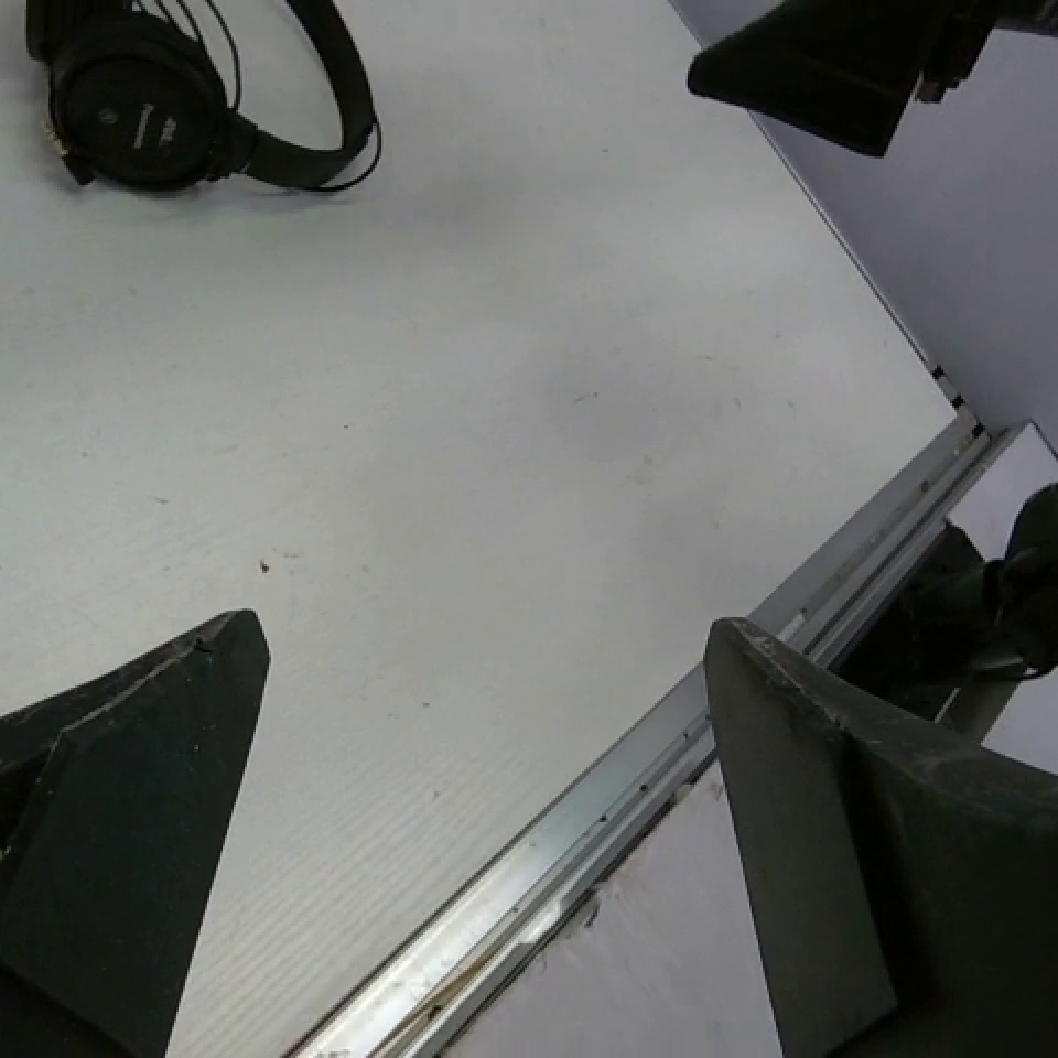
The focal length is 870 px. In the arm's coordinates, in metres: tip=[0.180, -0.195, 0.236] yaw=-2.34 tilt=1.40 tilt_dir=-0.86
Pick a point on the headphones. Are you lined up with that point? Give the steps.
Headphones: at (177, 100)
Where the gripper would land if lowered vertically: (210, 824)
Offset right in the image ≈ -0.076 m
Offset up in the image ≈ 0.276 m
Image right, in the arm's axes = (cos(yaw), sin(yaw)) = (cos(-2.34), sin(-2.34)) = (-0.696, -0.718)
Image up, in the arm's axes = (-sin(yaw), cos(yaw)) = (0.718, -0.696)
Move = offset right × image right + offset up × image up = -0.076 × (-0.696, -0.718) + 0.276 × (0.718, -0.696) = (0.251, -0.138) m
New position = tip + move = (0.180, -0.195) + (0.251, -0.138) = (0.431, -0.333) m
Length of the move = √(0.251² + (-0.138)²) = 0.286 m
Lined up (within 0.02 m)? 0.286 ≥ 0.02, so no
